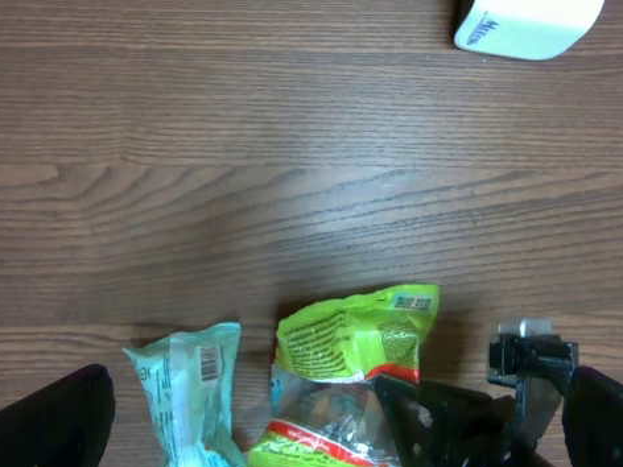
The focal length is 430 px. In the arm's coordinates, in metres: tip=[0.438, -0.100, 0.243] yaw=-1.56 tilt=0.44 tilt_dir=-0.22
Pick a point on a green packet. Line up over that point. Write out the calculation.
Green packet: pixel (350, 338)
Spot straight below the gripper: (298, 272)
Error right in the image ≈ 0.036 m
Error up in the image ≈ -0.043 m
Image right, in the arm's axes = (cos(yaw), sin(yaw)) = (cos(-1.56), sin(-1.56)) = (0.011, -1.000)
Image up, in the arm's axes = (-sin(yaw), cos(yaw)) = (1.000, 0.011)
Move = error right × image right + error up × image up = 0.036 × (0.011, -1.000) + (-0.043) × (1.000, 0.011) = (-0.043, -0.036) m
Target = tip + move = (0.438, -0.100) + (-0.043, -0.036) = (0.395, -0.136) m
Distance to move = √((-0.043)² + (-0.036)²) = 0.056 m
Lined up to begin with (within 0.02 m)? 0.056 ≥ 0.02, so no
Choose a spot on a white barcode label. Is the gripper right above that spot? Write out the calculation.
White barcode label: pixel (209, 354)
Spot straight below the gripper: (298, 272)
Error right in the image ≈ -0.067 m
Error up in the image ≈ -0.058 m
Image right, in the arm's axes = (cos(yaw), sin(yaw)) = (cos(-1.56), sin(-1.56)) = (0.011, -1.000)
Image up, in the arm's axes = (-sin(yaw), cos(yaw)) = (1.000, 0.011)
Move = error right × image right + error up × image up = -0.067 × (0.011, -1.000) + (-0.058) × (1.000, 0.011) = (-0.059, 0.066) m
Target = tip + move = (0.438, -0.100) + (-0.059, 0.066) = (0.379, -0.034) m
Distance to move = √((-0.059)² + 0.066²) = 0.089 m
Lined up (within 0.02 m)? 0.089 ≥ 0.02, so no
